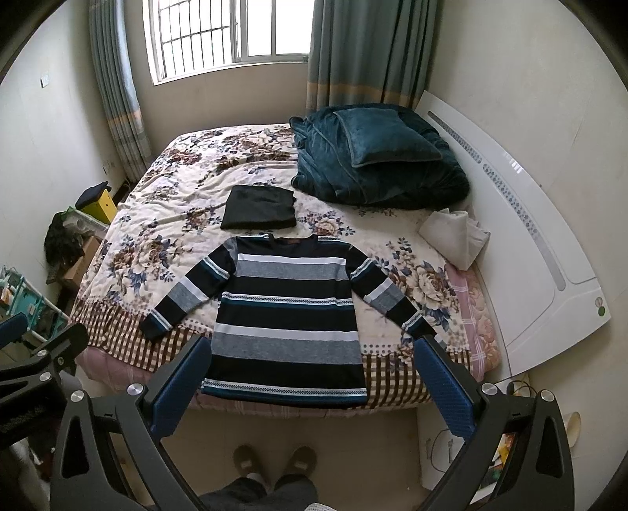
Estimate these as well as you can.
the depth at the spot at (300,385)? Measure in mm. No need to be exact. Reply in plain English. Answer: The spot at (300,385) sits about 585 millimetres away.
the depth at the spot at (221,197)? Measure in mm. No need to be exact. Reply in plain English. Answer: The spot at (221,197) sits about 1017 millimetres away.
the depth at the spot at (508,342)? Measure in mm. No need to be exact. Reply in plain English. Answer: The spot at (508,342) sits about 651 millimetres away.
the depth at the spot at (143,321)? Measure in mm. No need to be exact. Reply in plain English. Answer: The spot at (143,321) sits about 638 millimetres away.
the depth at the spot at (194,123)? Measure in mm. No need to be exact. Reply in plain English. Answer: The spot at (194,123) sits about 1628 millimetres away.
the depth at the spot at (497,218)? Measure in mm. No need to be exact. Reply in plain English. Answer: The spot at (497,218) sits about 768 millimetres away.
